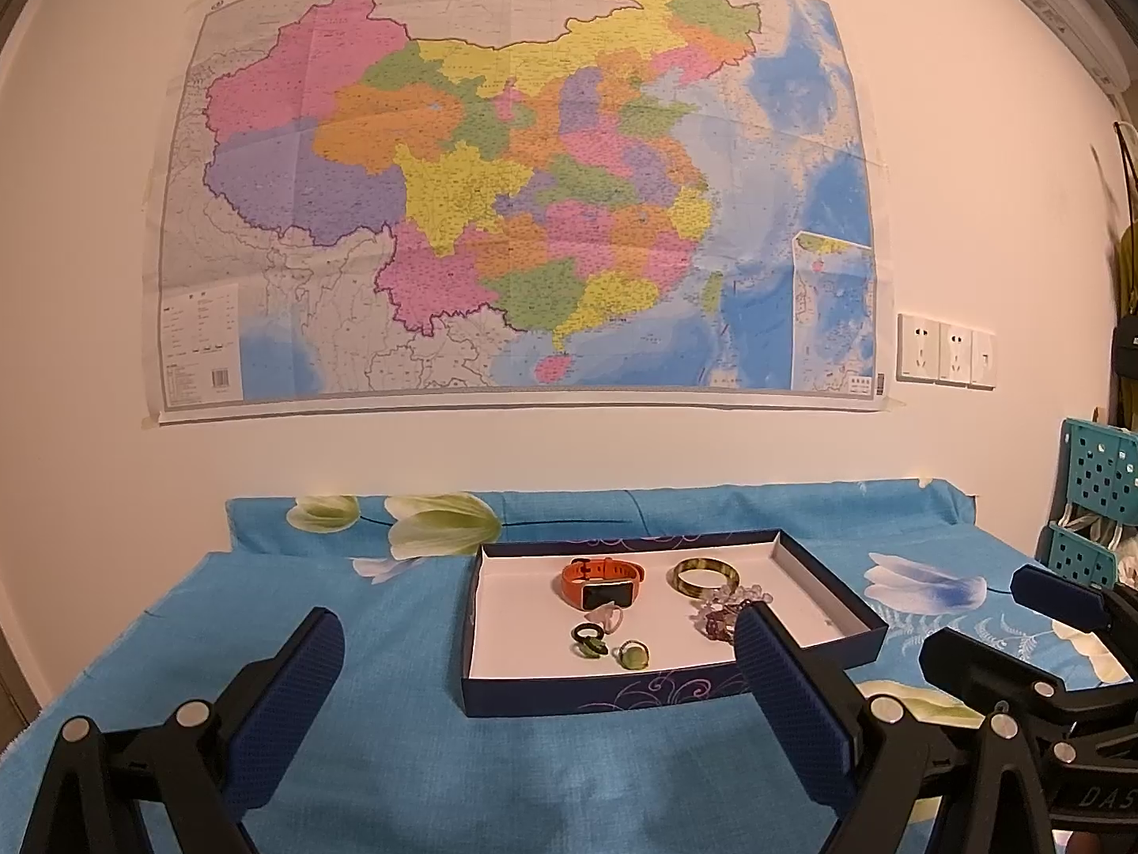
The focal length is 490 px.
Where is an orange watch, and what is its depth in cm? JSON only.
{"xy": [601, 588], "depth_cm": 37.1}
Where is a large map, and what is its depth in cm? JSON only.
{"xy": [451, 180], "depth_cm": 43.4}
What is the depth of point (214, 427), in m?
0.496
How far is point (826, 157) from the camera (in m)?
0.426
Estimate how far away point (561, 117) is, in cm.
41.5
